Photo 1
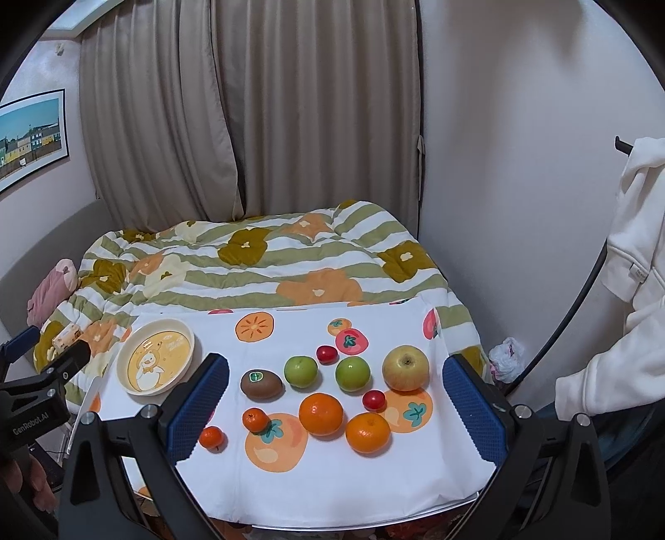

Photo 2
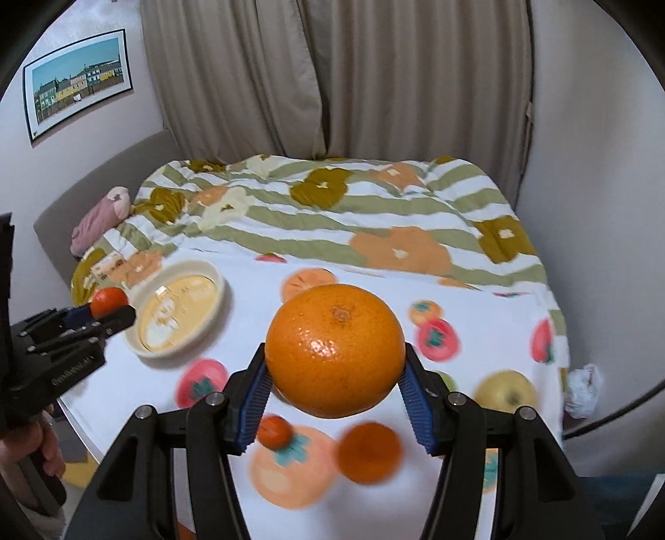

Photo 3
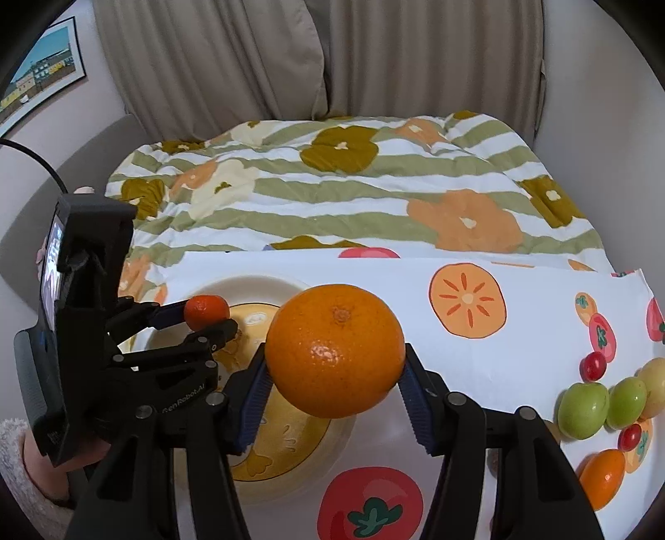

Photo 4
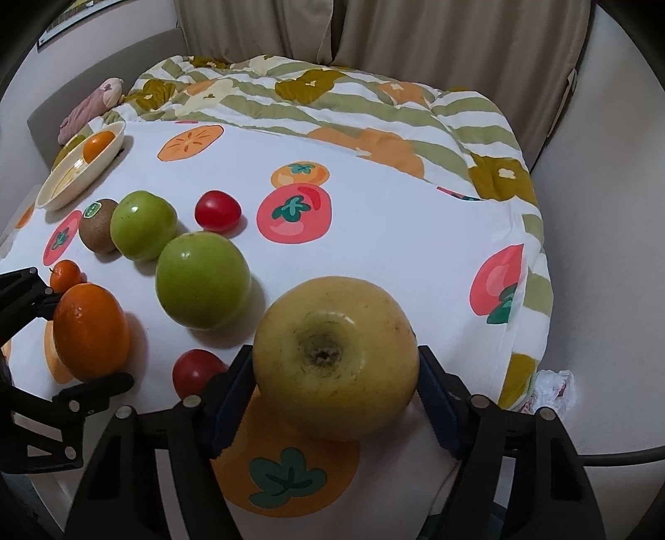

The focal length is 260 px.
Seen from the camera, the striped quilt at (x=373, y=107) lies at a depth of 56.4cm.
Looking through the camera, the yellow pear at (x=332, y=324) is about 8.3cm away.
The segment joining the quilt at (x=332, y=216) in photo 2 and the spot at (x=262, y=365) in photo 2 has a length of 78.2cm.
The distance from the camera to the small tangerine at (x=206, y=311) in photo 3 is 18.3cm.
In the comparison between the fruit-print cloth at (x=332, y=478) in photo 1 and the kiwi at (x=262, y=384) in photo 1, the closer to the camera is the fruit-print cloth.
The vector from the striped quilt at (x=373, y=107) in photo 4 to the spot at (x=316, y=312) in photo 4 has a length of 69.3cm.
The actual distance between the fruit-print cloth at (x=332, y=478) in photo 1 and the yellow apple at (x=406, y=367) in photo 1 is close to 18.8cm.
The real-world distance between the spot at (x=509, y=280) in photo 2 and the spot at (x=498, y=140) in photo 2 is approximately 89.3cm.
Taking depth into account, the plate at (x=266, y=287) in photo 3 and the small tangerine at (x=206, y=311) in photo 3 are 5.9cm apart.
